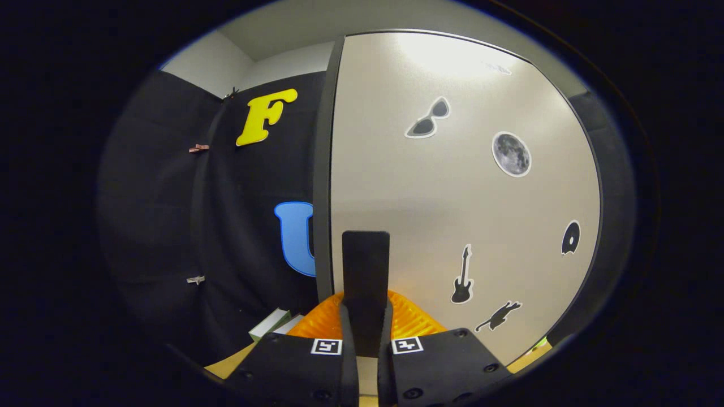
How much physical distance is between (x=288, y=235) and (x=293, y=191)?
0.152 m

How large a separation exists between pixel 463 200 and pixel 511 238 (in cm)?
7.5

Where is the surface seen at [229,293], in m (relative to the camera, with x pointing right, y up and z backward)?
(-0.573, -0.415, -0.543)

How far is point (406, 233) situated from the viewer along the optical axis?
0.152 metres

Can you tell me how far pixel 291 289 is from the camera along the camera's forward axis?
518 millimetres

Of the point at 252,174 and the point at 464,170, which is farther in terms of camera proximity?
the point at 252,174

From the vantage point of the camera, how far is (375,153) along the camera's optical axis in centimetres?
15.9

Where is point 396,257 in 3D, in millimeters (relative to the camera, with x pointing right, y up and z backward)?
(29, -49, -151)

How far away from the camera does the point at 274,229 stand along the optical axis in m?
0.539

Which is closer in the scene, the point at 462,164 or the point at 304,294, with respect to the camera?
the point at 462,164

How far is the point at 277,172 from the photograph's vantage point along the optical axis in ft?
1.752

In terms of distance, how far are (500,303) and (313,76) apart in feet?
3.149

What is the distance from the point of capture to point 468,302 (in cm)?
14.5

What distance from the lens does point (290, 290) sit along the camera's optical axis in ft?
1.697

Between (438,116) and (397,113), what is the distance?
4.2cm

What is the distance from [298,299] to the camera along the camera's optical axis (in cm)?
50.9

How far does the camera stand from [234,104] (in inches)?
22.99

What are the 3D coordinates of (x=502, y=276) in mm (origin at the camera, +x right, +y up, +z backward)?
(150, -84, -140)

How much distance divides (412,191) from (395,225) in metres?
0.036

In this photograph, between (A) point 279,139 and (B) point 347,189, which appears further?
(A) point 279,139

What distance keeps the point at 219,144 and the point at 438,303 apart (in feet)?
3.016
